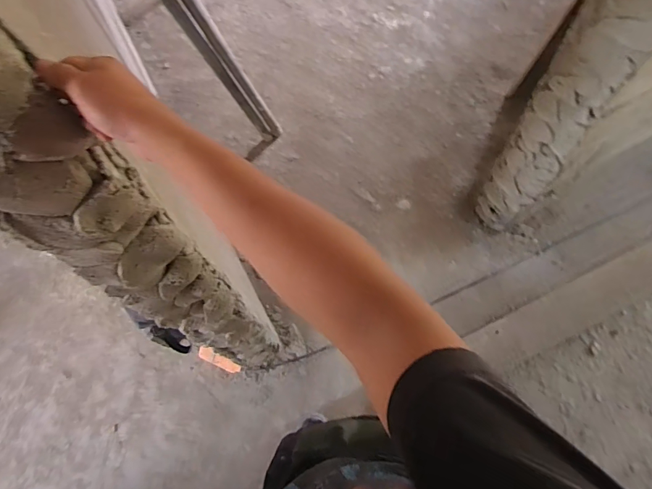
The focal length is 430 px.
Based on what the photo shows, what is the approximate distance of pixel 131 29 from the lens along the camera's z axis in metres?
2.319

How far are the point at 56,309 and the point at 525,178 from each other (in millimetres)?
1915

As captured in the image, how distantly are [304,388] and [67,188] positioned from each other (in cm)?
132.8

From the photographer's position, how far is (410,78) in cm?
204.0

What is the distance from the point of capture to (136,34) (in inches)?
91.52

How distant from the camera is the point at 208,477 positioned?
5.111 feet

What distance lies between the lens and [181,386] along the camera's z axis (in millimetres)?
1607

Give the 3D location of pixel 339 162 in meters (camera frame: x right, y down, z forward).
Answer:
(0.054, -0.358, 1.893)

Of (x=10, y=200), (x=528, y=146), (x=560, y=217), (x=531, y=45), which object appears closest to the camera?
(x=10, y=200)

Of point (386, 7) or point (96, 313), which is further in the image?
point (386, 7)

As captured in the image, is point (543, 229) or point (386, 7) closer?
point (543, 229)

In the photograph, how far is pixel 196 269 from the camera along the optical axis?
2.460 feet

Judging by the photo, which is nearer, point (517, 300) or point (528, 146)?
point (528, 146)

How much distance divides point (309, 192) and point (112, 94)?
1.478 m

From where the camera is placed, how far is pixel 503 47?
82.53 inches

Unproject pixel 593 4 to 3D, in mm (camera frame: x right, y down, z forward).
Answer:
(558, -507, 965)

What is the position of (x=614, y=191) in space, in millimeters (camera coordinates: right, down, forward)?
(1113, -205, 1789)

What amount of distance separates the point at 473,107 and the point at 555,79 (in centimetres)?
87.0

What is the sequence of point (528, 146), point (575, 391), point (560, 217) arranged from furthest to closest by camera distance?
point (560, 217), point (575, 391), point (528, 146)

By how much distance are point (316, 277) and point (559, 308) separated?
1.523 metres

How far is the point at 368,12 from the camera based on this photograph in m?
2.197

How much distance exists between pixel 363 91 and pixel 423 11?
1.790 feet

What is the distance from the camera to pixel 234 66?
4.907 feet
